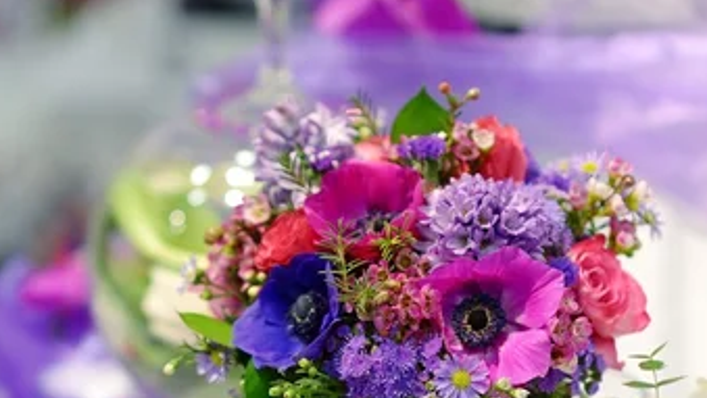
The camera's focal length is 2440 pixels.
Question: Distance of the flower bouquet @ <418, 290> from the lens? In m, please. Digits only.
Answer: 1.102

